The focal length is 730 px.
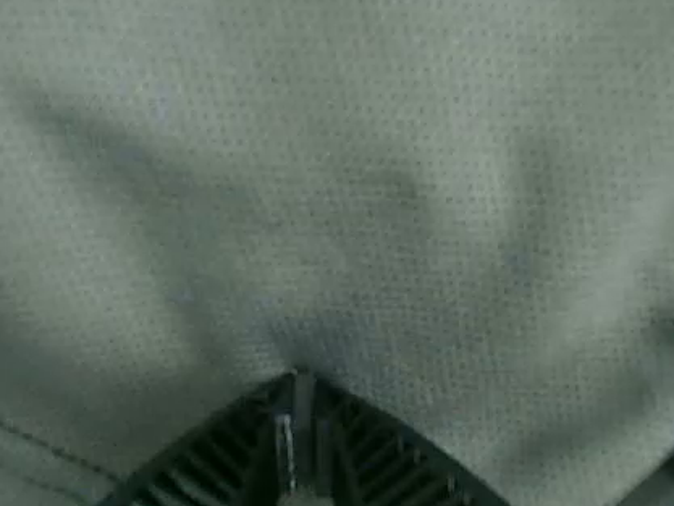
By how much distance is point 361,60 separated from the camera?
0.351 ft

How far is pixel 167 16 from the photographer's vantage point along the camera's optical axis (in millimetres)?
109

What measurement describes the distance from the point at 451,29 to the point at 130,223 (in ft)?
0.19

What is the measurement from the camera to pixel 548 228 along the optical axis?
11.2cm

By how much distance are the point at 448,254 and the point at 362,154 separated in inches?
0.82

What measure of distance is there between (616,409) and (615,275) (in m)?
0.03

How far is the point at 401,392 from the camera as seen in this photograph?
0.415 feet

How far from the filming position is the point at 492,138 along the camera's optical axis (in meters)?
0.11

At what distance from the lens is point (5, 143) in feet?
0.38

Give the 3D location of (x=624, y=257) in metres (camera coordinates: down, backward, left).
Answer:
(0.001, -0.114, -0.045)

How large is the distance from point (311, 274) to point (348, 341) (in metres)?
0.01

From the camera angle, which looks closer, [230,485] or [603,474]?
[230,485]

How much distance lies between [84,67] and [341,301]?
0.05 m

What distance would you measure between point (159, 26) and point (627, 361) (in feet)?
0.30

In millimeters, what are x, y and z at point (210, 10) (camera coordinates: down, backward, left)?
(-35, -108, 18)

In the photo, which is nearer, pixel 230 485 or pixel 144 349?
pixel 230 485

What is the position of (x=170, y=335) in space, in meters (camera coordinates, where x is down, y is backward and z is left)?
(0.014, -0.126, 0.029)

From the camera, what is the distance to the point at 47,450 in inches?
5.31

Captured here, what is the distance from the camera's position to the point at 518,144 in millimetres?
109

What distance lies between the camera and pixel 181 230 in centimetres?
12.0
